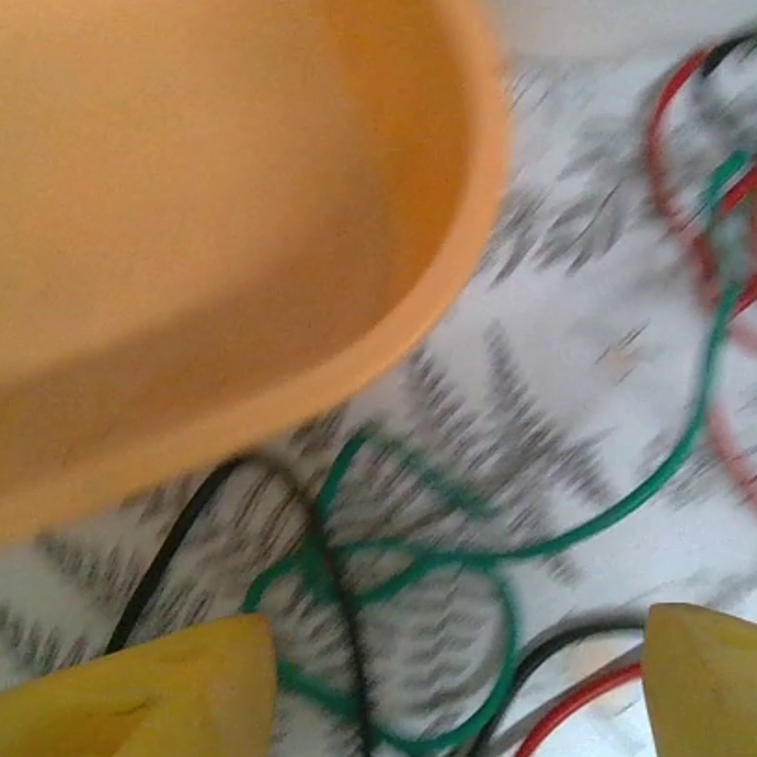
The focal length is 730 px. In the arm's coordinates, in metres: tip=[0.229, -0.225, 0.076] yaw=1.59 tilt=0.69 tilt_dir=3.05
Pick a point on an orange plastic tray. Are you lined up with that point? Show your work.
Orange plastic tray: at (172, 179)
Where the gripper would land if lowered vertically: (431, 610)
Offset right in the image: about -0.060 m
Offset up in the image: about 0.099 m
Image right, in the arm's axes = (cos(yaw), sin(yaw)) = (cos(1.59), sin(1.59)) = (-0.019, 1.000)
Image up, in the arm's axes = (-sin(yaw), cos(yaw)) = (-1.000, -0.019)
Move = offset right * image right + offset up * image up = -0.060 * (-0.019, 1.000) + 0.099 * (-1.000, -0.019) = (-0.098, -0.062) m
Goal = tip + move = (0.229, -0.225) + (-0.098, -0.062) = (0.131, -0.287) m
Length of the move = sqrt((-0.098)^2 + (-0.062)^2) = 0.116 m
Lined up (within 0.02 m)? 0.116 >= 0.02, so no
